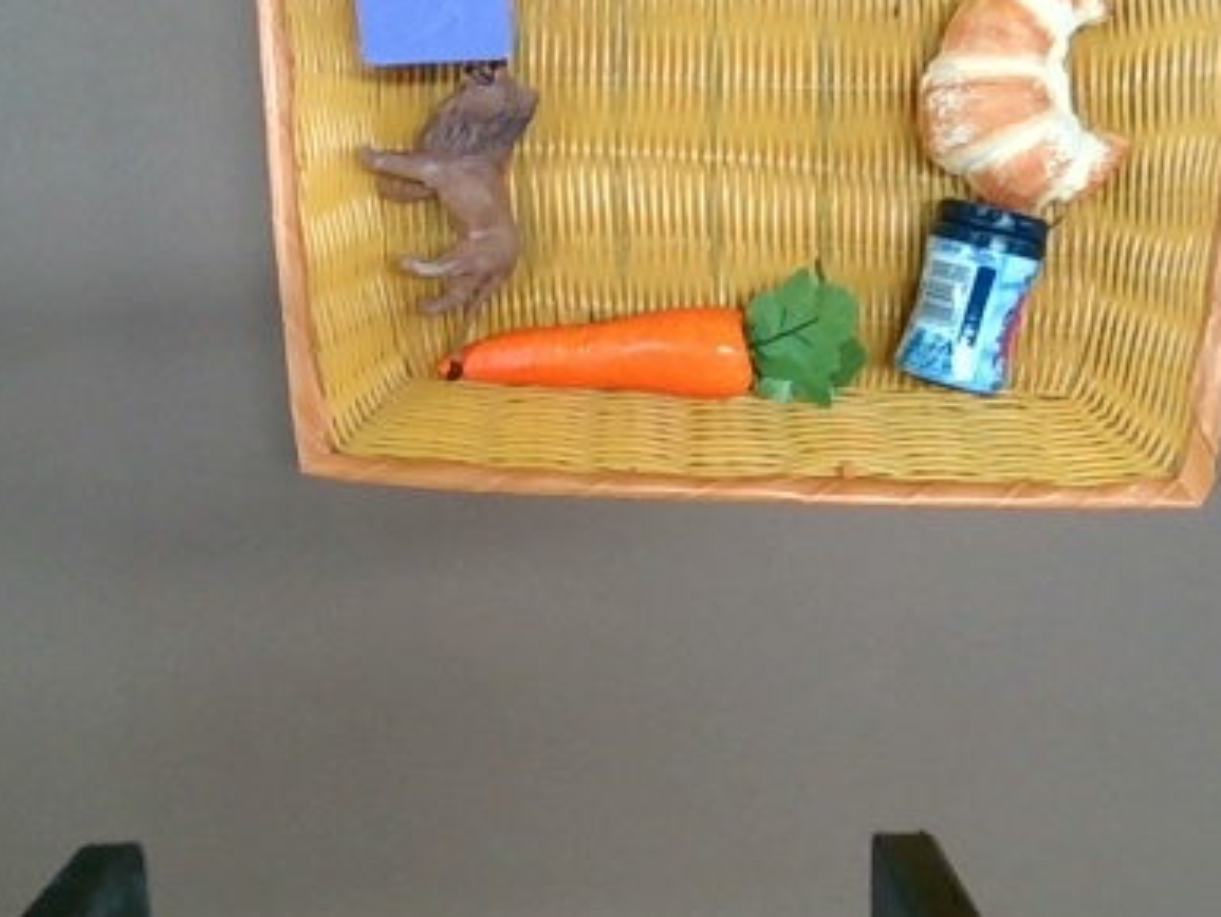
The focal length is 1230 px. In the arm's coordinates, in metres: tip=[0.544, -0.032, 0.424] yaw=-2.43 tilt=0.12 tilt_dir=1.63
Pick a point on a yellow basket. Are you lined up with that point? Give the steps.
Yellow basket: at (290, 118)
Going straight down, the gripper lands at: (627, 356)
Error right in the picture ≈ -0.135 m
Error up in the picture ≈ 0.104 m
Picture right, in the arm's axes = (cos(yaw), sin(yaw)) = (cos(-2.43), sin(-2.43)) = (-0.757, -0.653)
Picture up, in the arm's axes = (-sin(yaw), cos(yaw)) = (0.653, -0.757)
Move = error right · picture right + error up · picture up = -0.135 · (-0.757, -0.653) + 0.104 · (0.653, -0.757) = (0.170, 0.009) m
Target = tip + move = (0.544, -0.032) + (0.170, 0.009) = (0.714, -0.023) m
Distance to move = √(0.170² + 0.009²) = 0.170 m
Lined up (within 0.02 m)? 0.170 ≥ 0.02, so no
